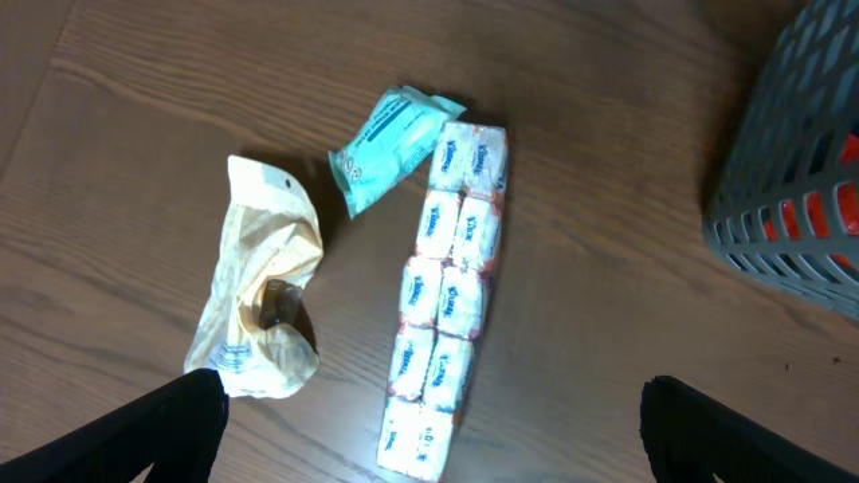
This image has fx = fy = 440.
> The teal packet width? No need to be exact.
5cm
> Give me a length estimate for the teal packet. No need to be exact.
11cm
